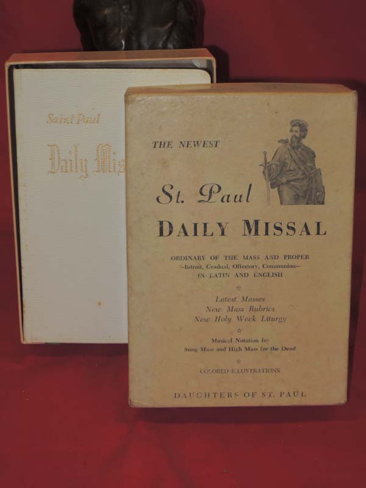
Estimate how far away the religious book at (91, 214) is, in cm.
65.6
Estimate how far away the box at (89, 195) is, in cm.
65.6
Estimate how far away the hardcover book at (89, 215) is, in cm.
65.6
